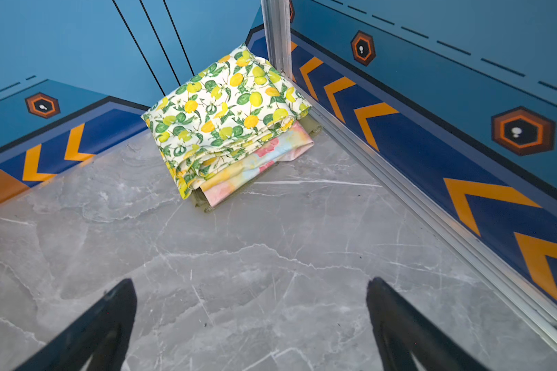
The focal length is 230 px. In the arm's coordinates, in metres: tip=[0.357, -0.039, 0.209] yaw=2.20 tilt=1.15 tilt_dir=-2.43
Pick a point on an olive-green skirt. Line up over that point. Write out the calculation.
Olive-green skirt: pixel (314, 125)
Where the gripper would land: (285, 331)
Gap right in the image ≈ 0.076 m
Gap up in the image ≈ 0.257 m
Image right, in the arm's axes = (cos(yaw), sin(yaw)) = (cos(2.20), sin(2.20)) = (-0.589, 0.808)
Image up, in the arm's axes = (-sin(yaw), cos(yaw)) = (-0.808, -0.589)
Move = gap right × image right + gap up × image up = 0.076 × (-0.589, 0.808) + 0.257 × (-0.808, -0.589) = (-0.252, -0.090) m
Goal = tip + move = (0.357, -0.039) + (-0.252, -0.090) = (0.105, -0.129) m
Distance to move = √((-0.252)² + (-0.090)²) = 0.268 m
Lined up before moving (within 0.02 m)? 0.268 ≥ 0.02, so no
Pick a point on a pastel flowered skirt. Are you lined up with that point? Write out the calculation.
Pastel flowered skirt: pixel (250, 168)
Where the gripper would land: (285, 331)
Gap right in the image ≈ -0.029 m
Gap up in the image ≈ 0.177 m
Image right, in the arm's axes = (cos(yaw), sin(yaw)) = (cos(2.20), sin(2.20)) = (-0.589, 0.808)
Image up, in the arm's axes = (-sin(yaw), cos(yaw)) = (-0.808, -0.589)
Move = gap right × image right + gap up × image up = -0.029 × (-0.589, 0.808) + 0.177 × (-0.808, -0.589) = (-0.126, -0.128) m
Goal = tip + move = (0.357, -0.039) + (-0.126, -0.128) = (0.231, -0.167) m
Distance to move = √((-0.126)² + (-0.128)²) = 0.180 m
Lined up (within 0.02 m)? 0.180 ≥ 0.02, so no
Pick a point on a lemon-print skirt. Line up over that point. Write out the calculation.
Lemon-print skirt: pixel (224, 114)
Where the gripper would land: (285, 331)
Gap right in the image ≈ -0.063 m
Gap up in the image ≈ 0.259 m
Image right, in the arm's axes = (cos(yaw), sin(yaw)) = (cos(2.20), sin(2.20)) = (-0.589, 0.808)
Image up, in the arm's axes = (-sin(yaw), cos(yaw)) = (-0.808, -0.589)
Move = gap right × image right + gap up × image up = -0.063 × (-0.589, 0.808) + 0.259 × (-0.808, -0.589) = (-0.172, -0.203) m
Goal = tip + move = (0.357, -0.039) + (-0.172, -0.203) = (0.185, -0.242) m
Distance to move = √((-0.172)² + (-0.203)²) = 0.266 m
Lined up before moving (within 0.02 m)? 0.266 ≥ 0.02, so no
